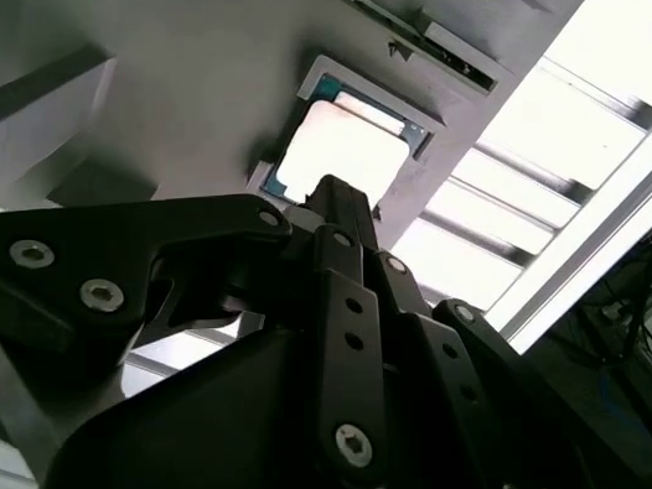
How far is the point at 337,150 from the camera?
0.628 feet

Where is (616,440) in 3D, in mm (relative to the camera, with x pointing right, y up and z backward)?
(941, -635, -1634)

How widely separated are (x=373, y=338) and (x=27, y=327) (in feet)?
0.177

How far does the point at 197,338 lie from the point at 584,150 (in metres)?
0.214

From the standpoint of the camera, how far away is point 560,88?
201 mm

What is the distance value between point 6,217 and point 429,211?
0.610 feet

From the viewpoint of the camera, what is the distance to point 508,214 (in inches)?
9.22

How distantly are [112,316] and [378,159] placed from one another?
14.2 centimetres

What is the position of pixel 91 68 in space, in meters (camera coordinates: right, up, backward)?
(-0.085, 0.064, -0.172)

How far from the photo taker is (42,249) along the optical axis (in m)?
0.073

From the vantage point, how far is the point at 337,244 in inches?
4.60

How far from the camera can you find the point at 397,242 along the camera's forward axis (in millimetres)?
233

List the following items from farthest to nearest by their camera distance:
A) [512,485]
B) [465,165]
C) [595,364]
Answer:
1. [595,364]
2. [465,165]
3. [512,485]

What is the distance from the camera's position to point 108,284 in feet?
0.241

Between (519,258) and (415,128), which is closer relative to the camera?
(415,128)

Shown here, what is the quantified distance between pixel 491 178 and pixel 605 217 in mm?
60

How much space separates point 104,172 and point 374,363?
0.562ft

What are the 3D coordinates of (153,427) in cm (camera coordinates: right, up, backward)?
(-2.1, -2.3, -6.0)

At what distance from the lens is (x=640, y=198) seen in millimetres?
229

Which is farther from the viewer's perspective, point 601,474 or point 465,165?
point 465,165

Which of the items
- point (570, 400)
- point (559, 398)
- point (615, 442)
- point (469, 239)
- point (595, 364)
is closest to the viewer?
point (559, 398)

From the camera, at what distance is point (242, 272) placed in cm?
10.7

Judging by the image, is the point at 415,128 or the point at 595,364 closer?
the point at 415,128
